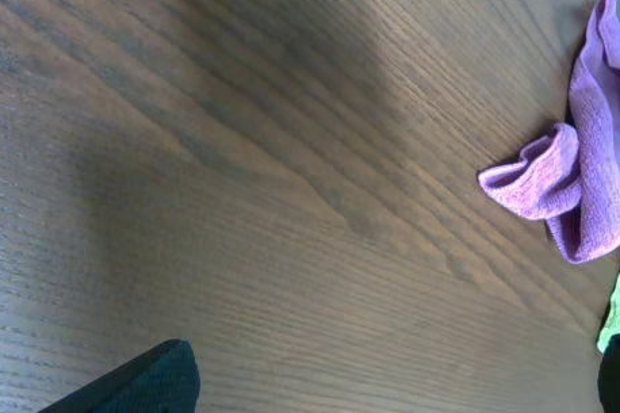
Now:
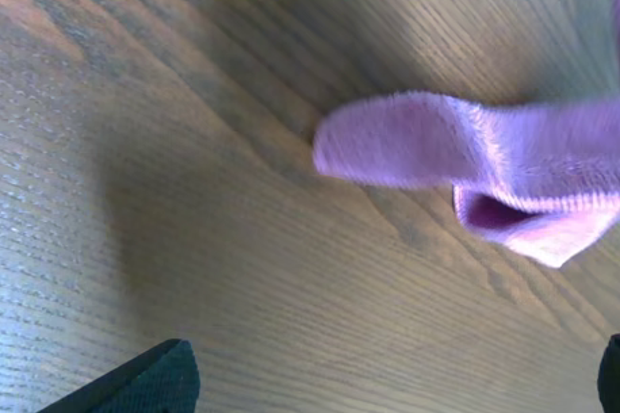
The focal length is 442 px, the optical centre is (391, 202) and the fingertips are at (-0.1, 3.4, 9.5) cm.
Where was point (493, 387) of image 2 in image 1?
[459, 372]
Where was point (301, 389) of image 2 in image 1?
[252, 389]
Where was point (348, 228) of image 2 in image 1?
[293, 220]
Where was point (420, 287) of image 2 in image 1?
[374, 276]
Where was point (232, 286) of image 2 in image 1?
[167, 288]
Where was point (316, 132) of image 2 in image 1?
[251, 123]
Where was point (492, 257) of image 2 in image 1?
[450, 241]
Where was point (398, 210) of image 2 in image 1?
[346, 199]
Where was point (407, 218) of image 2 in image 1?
[356, 206]
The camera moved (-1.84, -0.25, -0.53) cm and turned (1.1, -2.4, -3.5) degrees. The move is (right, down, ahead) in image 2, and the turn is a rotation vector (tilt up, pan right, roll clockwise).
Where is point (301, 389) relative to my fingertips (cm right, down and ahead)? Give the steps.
Same point in image 1: (252, 389)
Lens distortion: small
Without the rotation = (252, 389) rotated by (-1.1, 2.4, 3.5) degrees = (260, 388)
Shift in x = 260 - 301 = -41 px
Pixels from centre = 260 - 391 = -131 px
Depth = (focal length * move right - pixels from centre * move ahead) / shift = (442 * (-1.84) - (-131) * (-0.53)) / (-41) = (-813.28 - 69.43) / (-41) = -882.71 / (-41) = 21.5 cm
Right of the camera = (x - centre x) * depth / focal length = (301 - 391) * 21.5 / 442 = -4.4 cm
Down from the camera = (y - centre y) * depth / focal length = (389 - 202) * 21.5 / 442 = 9.1 cm
From the fingertips = (right, down, depth) - fingertips = (-4.4, 9.1, 21.5) - (-0.1, 3.4, 9.5) = (-4.3, 5.7, 12.0) cm
Between the fingers? no
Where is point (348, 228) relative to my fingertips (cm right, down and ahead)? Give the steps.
Same point in image 1: (293, 220)
Lens distortion: small
Without the rotation = (293, 220) rotated by (-1.1, 2.4, 3.5) degrees = (311, 223)
Shift in x = 311 - 348 = -37 px
Pixels from centre = 311 - 391 = -80 px
Depth = (focal length * move right - pixels from centre * move ahead) / shift = (442 * (-1.84) - (-80) * (-0.53)) / (-37) = (-813.28 - 42.4) / (-37) = -855.68 / (-37) = 23.1 cm
Right of the camera = (x - centre x) * depth / focal length = (348 - 391) * 23.1 / 442 = -2.2 cm
Down from the camera = (y - centre y) * depth / focal length = (228 - 202) * 23.1 / 442 = 1.4 cm
From the fingertips = (right, down, depth) - fingertips = (-2.2, 1.4, 23.1) - (-0.1, 3.4, 9.5) = (-2.1, -2.0, 13.6) cm
Between the fingers? no
